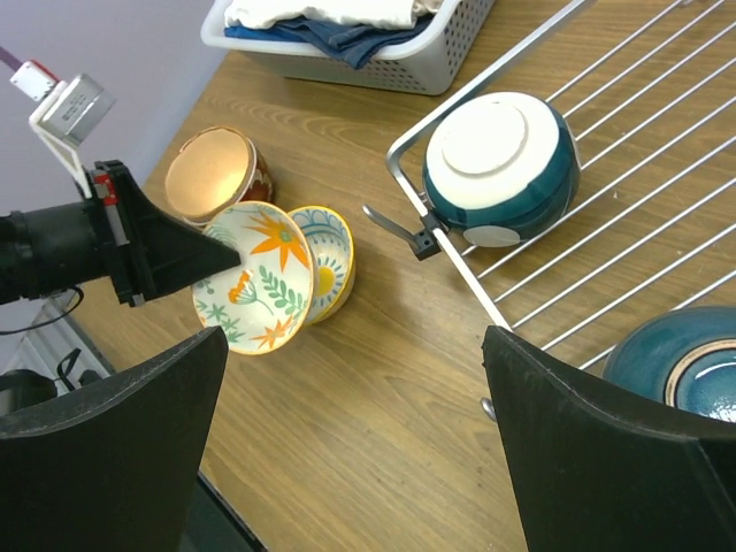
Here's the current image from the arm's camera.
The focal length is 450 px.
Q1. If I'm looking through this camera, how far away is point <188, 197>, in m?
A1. Point <188, 197> sits about 0.489 m away.

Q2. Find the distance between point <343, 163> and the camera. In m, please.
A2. It's roughly 0.509 m from the lens.

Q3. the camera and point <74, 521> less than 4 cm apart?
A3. no

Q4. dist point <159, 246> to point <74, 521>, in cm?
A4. About 29.9 cm, straight-line.

